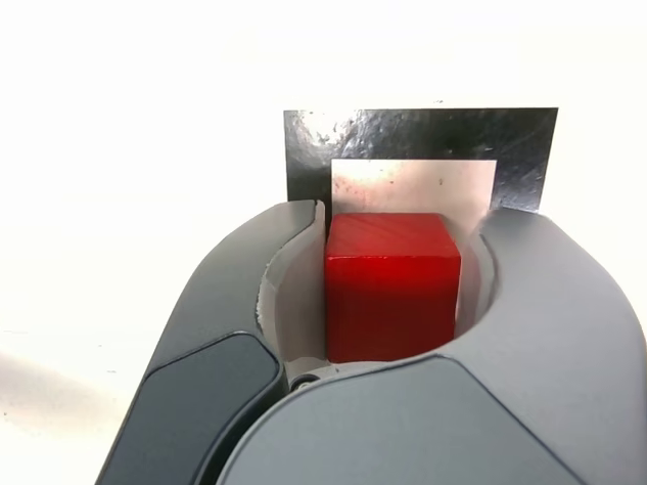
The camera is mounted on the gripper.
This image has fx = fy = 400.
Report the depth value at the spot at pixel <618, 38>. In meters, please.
0.130

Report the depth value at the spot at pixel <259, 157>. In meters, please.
0.158

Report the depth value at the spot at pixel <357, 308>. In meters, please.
0.122

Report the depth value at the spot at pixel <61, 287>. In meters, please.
0.194

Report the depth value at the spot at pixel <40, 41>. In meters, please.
0.151

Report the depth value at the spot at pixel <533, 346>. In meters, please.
0.063

